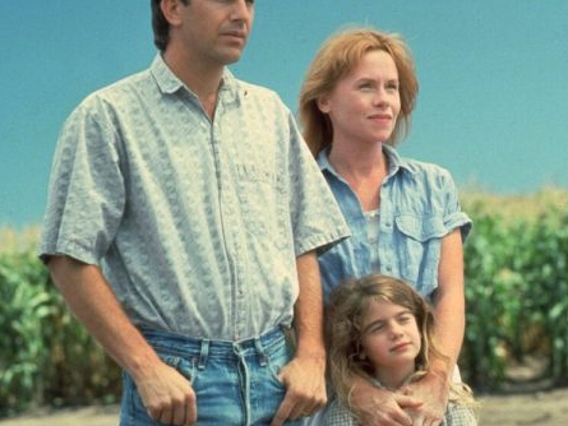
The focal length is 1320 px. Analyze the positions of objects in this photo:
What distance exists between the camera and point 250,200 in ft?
9.22

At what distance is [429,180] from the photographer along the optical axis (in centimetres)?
353

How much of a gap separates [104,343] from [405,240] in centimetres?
98

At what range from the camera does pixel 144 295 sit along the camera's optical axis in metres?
2.74

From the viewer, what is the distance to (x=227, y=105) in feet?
9.55

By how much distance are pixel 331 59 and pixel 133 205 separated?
0.89 metres

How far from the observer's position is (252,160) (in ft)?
9.35

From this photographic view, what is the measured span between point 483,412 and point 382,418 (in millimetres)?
6703

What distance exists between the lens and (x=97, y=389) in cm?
1283

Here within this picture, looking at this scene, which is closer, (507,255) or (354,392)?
(354,392)

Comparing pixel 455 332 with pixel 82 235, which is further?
pixel 455 332

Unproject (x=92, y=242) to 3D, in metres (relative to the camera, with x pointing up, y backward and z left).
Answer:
(-0.06, -2.71, 0.39)

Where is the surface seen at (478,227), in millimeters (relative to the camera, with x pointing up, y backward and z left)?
(-121, -10739, -1588)

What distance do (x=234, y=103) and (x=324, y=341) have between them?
0.64 m

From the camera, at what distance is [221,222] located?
276 cm

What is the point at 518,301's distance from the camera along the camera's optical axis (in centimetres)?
1068

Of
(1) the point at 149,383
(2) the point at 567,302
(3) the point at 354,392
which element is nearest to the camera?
(1) the point at 149,383

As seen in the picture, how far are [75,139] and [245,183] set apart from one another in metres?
0.36

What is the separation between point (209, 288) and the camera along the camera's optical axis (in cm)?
273

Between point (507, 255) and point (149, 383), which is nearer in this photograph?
point (149, 383)

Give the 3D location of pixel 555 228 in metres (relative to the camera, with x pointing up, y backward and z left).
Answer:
(-0.13, -10.63, -2.21)

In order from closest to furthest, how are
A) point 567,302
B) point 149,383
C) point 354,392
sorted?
point 149,383
point 354,392
point 567,302

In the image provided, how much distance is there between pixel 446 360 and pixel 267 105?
79 cm
